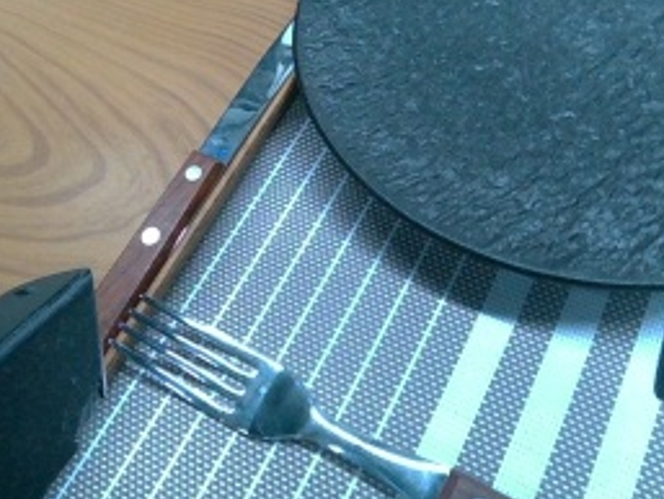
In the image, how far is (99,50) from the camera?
243mm

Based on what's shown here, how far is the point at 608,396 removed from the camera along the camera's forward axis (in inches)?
6.52

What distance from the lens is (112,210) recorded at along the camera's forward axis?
0.206 metres

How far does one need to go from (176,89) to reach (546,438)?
0.186 meters

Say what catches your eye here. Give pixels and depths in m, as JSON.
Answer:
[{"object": "knife", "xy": [171, 218], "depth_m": 0.191}, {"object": "striped placemat", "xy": [556, 396], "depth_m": 0.167}, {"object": "fork", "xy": [295, 409], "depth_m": 0.170}]

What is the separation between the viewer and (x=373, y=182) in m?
0.178

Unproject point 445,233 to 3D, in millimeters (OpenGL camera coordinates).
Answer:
(34, 5, -168)

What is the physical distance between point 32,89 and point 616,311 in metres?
0.241

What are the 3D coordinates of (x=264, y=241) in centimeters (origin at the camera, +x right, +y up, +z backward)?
(-2.4, 0.3, -19.8)

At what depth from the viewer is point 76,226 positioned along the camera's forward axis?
20.4 cm

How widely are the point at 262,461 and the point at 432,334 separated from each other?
0.065 m

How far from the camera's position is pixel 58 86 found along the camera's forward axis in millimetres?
236

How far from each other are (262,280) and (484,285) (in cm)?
7.4

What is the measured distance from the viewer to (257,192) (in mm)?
207

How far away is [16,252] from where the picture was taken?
0.202 m

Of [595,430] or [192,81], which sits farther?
[192,81]

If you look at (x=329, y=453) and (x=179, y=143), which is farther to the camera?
(x=179, y=143)
